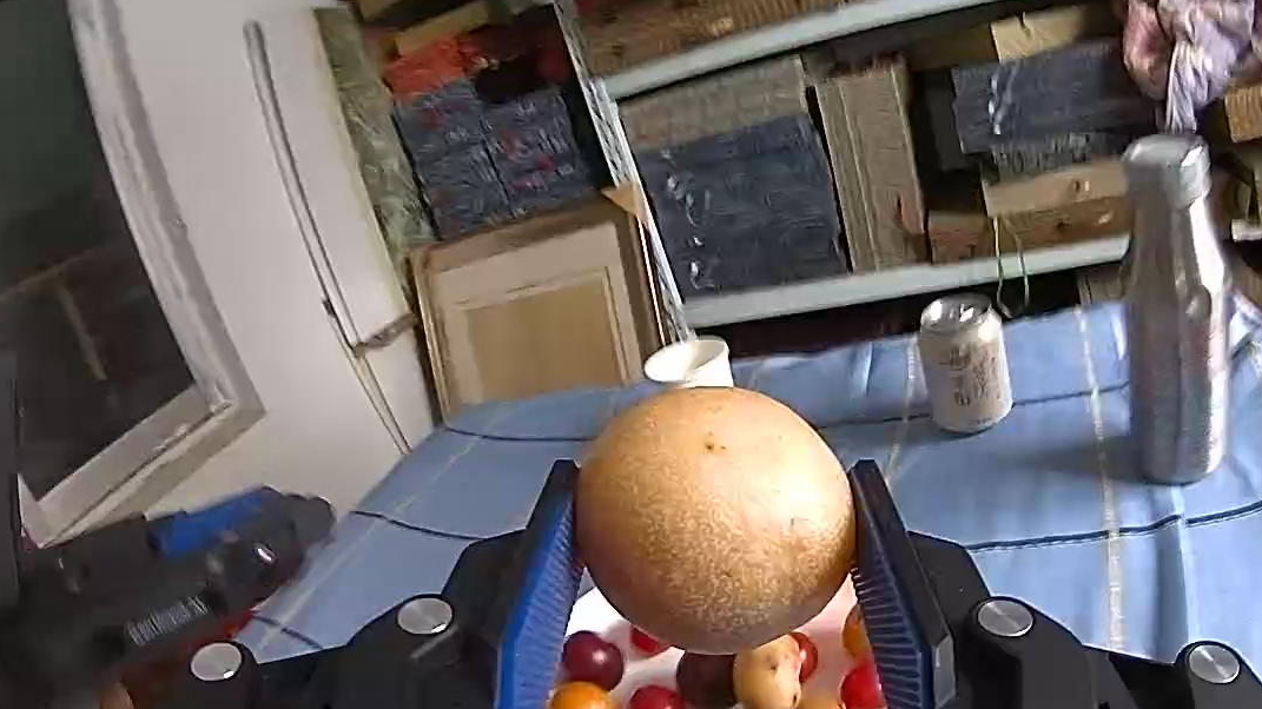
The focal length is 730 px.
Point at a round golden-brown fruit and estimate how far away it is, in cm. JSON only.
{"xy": [714, 518], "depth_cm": 10.1}
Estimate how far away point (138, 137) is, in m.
1.139
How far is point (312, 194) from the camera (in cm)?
149.1
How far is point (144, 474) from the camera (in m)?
1.069
